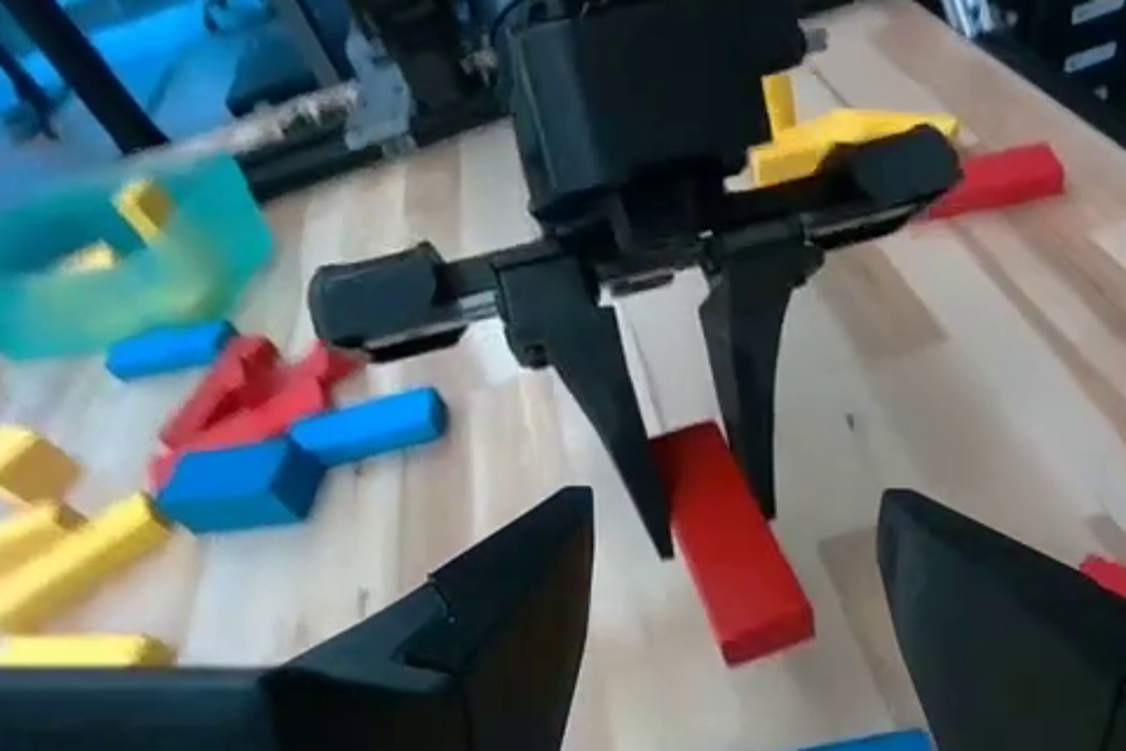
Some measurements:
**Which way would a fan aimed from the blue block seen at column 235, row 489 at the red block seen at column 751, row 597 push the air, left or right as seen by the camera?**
right

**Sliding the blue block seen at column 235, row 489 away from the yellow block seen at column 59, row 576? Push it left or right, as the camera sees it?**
right

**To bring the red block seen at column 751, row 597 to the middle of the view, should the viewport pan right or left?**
right

